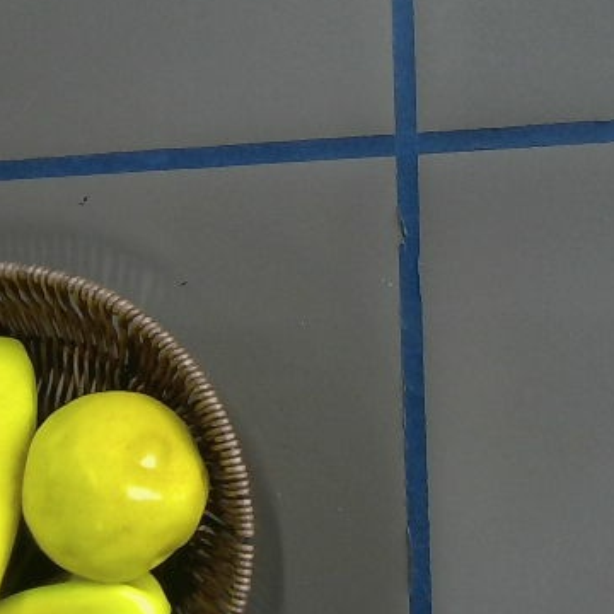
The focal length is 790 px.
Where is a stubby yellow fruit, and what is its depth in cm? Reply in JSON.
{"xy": [116, 481], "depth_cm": 30.5}
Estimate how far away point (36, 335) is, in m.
0.373
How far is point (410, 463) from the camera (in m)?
0.366
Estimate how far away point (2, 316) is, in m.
0.366
